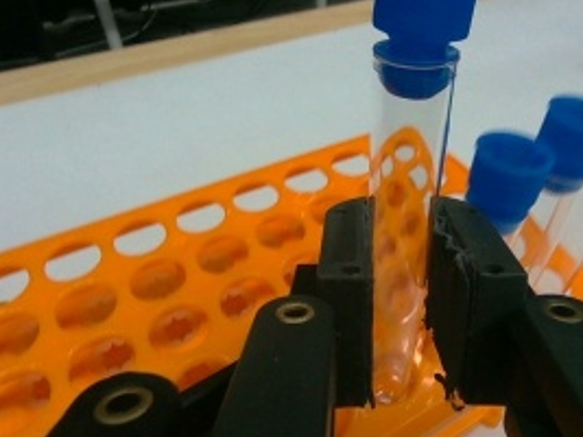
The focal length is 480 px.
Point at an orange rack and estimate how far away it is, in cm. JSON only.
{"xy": [132, 293], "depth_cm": 15.3}
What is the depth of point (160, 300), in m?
0.152
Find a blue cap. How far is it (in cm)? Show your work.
Location: (512, 162)
Edge pixels: (471, 163), (538, 196)
Span in pixels = sqrt((538 - 471)^2 + (196 - 163)^2) = 75 px
Physical span: about 1.5 cm
Distance = focal length * physical span / span in pixels = 480 * 1.5 / 75 = 9.6 cm
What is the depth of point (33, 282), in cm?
15.4
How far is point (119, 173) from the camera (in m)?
0.270
